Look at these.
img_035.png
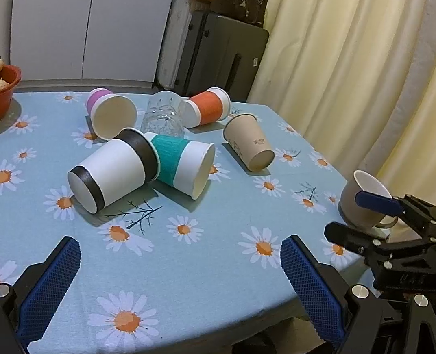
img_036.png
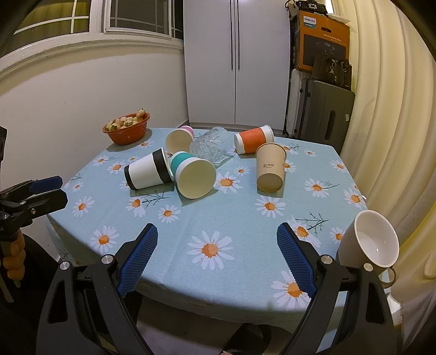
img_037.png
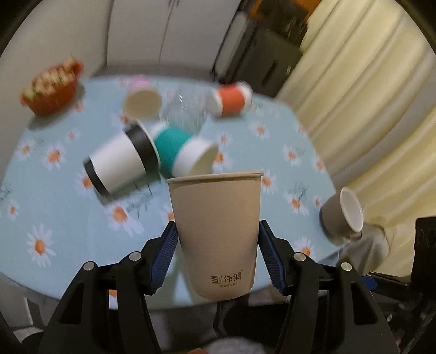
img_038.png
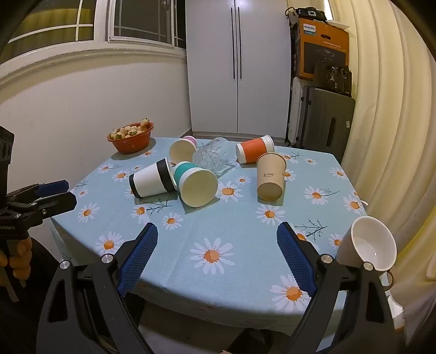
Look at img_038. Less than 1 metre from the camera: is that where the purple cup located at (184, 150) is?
Yes.
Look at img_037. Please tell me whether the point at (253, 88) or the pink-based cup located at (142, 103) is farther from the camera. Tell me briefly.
The point at (253, 88) is deeper.
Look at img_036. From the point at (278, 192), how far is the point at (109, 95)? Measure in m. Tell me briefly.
Looks like 0.955 metres.
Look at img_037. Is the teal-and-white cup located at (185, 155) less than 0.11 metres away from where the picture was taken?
No.
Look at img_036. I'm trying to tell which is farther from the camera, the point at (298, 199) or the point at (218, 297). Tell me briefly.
the point at (298, 199)
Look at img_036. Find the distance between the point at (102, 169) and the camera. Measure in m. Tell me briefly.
Depth: 0.407 metres.
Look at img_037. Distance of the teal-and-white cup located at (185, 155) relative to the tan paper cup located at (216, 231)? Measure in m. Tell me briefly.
roughly 0.131 metres
